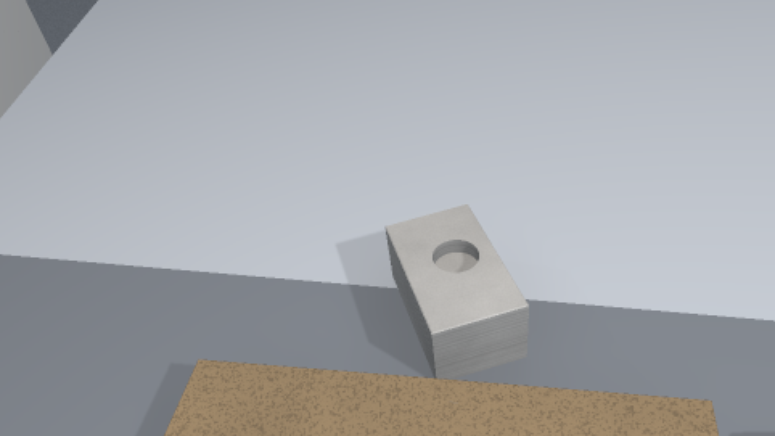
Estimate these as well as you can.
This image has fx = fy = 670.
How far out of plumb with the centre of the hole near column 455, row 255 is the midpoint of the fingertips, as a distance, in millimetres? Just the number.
159
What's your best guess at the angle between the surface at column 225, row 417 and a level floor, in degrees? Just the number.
0
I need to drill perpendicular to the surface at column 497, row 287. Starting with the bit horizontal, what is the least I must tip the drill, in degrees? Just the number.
90
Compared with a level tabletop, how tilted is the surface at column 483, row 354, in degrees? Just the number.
90
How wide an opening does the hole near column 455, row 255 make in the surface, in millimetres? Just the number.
20
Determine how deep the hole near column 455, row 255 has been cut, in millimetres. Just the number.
8
